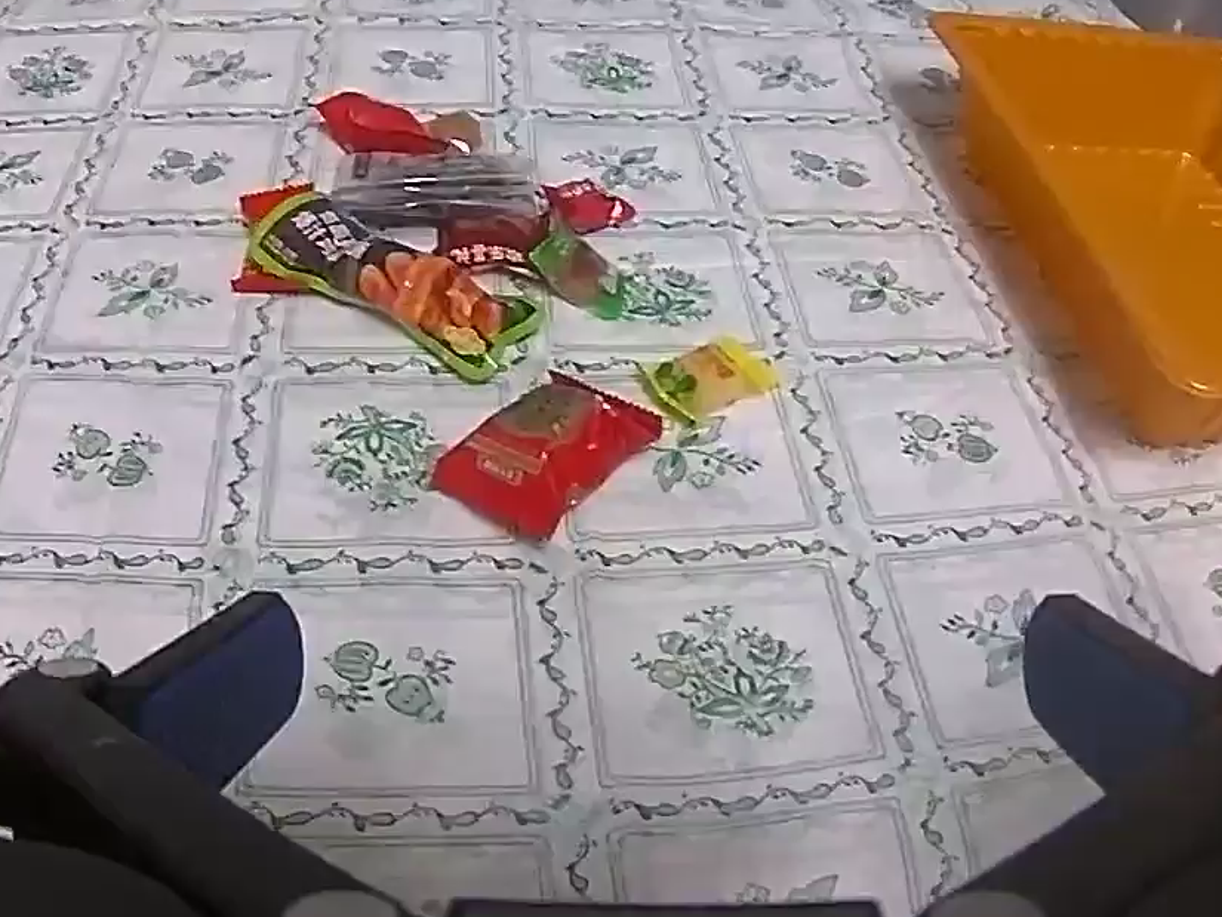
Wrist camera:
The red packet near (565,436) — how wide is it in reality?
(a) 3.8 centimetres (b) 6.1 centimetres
(a)

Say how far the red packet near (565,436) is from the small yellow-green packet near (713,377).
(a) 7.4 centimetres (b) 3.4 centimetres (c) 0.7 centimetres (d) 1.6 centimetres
(a)

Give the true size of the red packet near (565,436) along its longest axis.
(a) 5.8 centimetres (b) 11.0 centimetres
(a)

